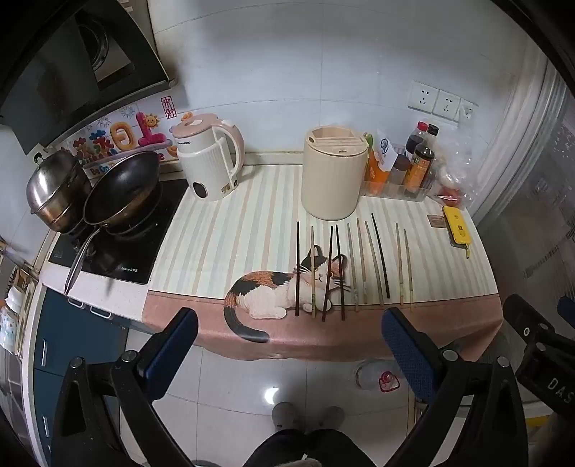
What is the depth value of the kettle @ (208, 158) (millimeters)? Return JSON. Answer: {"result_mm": 462}
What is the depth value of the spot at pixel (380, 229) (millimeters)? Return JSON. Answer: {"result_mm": 496}
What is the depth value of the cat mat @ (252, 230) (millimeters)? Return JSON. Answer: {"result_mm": 505}
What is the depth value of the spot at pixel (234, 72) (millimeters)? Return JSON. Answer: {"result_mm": 404}
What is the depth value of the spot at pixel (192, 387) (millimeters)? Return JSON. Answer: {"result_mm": 854}
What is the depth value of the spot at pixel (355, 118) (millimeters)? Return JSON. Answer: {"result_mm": 502}
